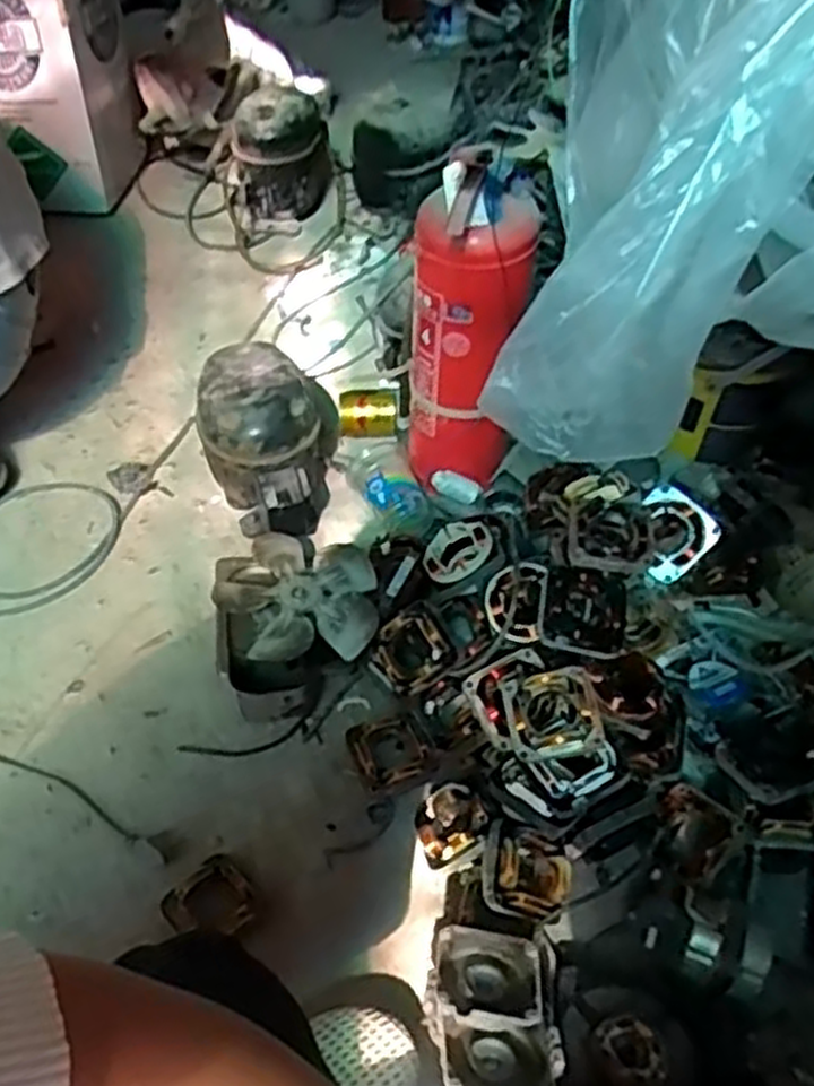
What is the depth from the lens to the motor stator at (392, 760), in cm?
95.6
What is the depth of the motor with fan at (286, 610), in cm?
104.2
